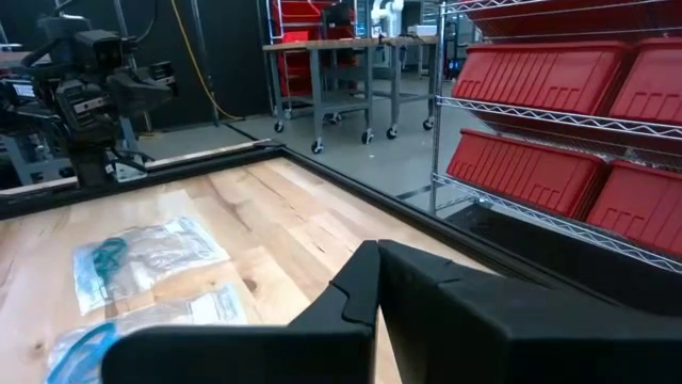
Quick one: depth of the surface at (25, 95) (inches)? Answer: 22.8 in
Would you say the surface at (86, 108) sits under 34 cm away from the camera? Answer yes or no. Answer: no
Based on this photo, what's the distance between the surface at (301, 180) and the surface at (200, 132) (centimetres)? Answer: 402.3 cm
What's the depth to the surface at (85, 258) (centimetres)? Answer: 43.5 cm
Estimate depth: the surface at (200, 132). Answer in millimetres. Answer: 4243 mm
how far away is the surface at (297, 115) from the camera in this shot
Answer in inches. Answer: 182.6 in
